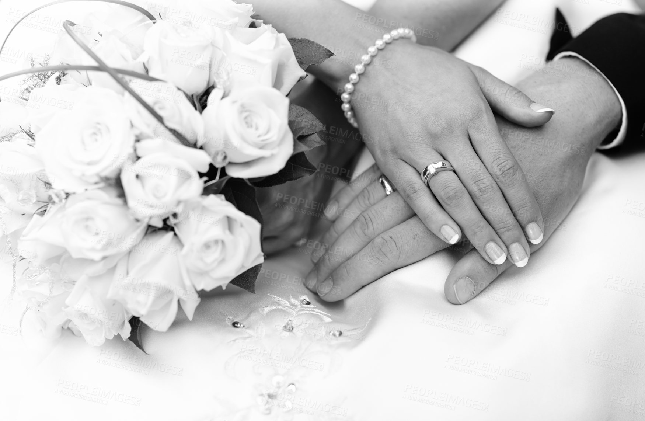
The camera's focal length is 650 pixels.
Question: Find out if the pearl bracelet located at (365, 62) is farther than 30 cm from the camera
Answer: yes

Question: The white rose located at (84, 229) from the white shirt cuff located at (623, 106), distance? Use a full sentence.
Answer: As the crow flies, the white rose located at (84, 229) to the white shirt cuff located at (623, 106) is 34.3 cm.

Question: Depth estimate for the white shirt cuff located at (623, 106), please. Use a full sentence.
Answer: In camera coordinates, the white shirt cuff located at (623, 106) has a depth of 42.6 cm.

